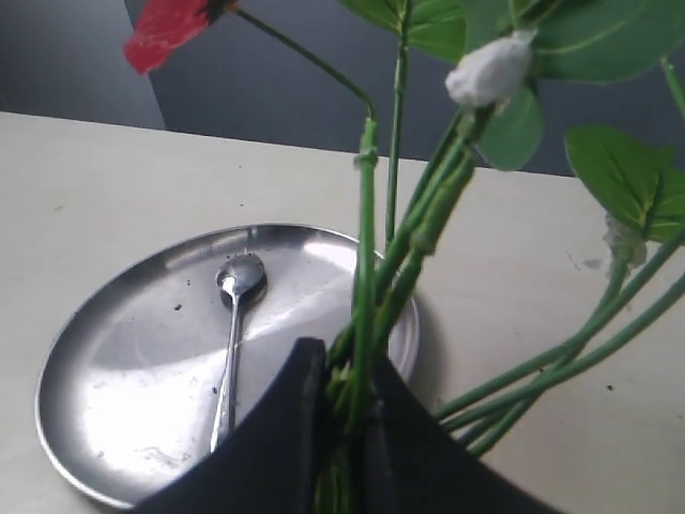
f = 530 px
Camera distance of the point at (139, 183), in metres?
The point at (139, 183) sits about 0.594 metres away.
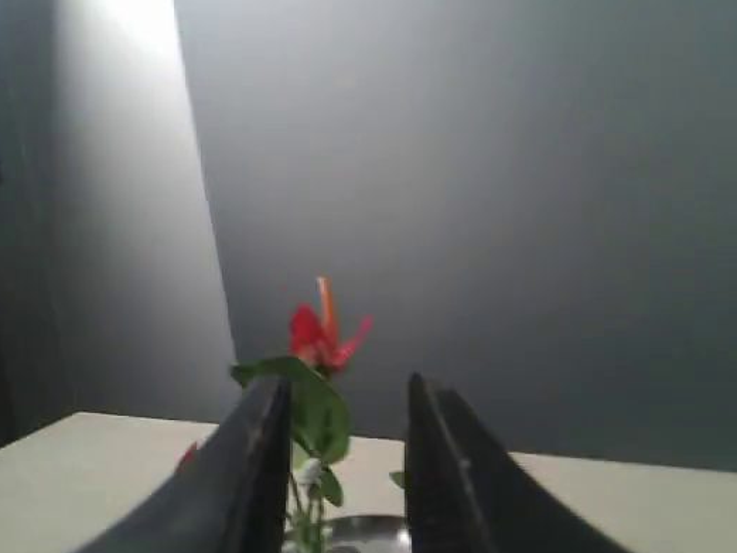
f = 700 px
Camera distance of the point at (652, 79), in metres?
The point at (652, 79) sits about 0.824 metres away.
